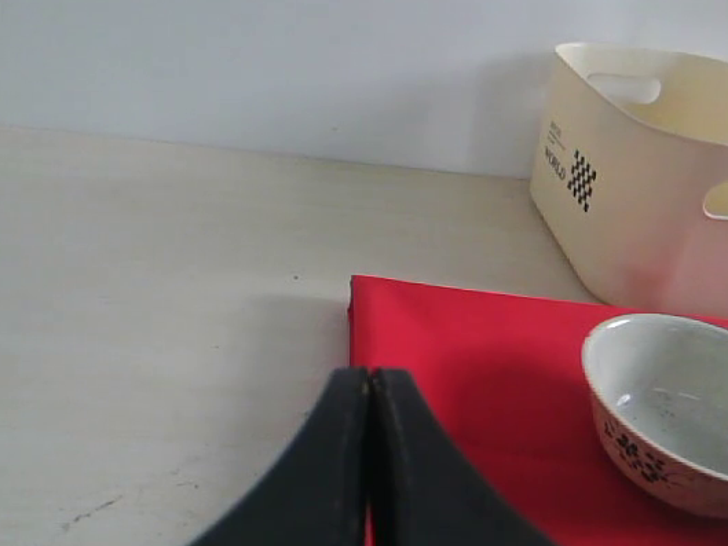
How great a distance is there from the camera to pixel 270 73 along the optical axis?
64.2cm

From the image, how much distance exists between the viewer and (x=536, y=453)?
0.36 meters

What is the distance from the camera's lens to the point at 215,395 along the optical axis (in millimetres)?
395

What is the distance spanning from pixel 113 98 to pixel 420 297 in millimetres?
395

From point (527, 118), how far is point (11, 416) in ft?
1.69

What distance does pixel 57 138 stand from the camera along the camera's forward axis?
66.3cm

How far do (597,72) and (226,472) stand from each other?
19.38 inches

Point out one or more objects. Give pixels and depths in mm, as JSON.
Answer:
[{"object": "bowl", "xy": [703, 410], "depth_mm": 381}, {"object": "cream bin", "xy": [675, 171], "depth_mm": 431}]

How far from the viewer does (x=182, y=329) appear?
0.44 meters

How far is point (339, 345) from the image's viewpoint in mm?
438

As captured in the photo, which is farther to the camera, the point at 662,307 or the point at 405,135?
the point at 405,135

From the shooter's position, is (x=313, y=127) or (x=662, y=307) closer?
(x=662, y=307)

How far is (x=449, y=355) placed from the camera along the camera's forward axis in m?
0.41

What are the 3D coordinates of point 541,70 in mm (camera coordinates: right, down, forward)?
(171, -195, 643)

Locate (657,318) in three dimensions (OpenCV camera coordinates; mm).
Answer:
(164, 25, 381)

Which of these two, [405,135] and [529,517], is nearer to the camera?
[529,517]

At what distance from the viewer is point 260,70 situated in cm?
64.1

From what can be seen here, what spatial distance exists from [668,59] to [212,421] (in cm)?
53.1
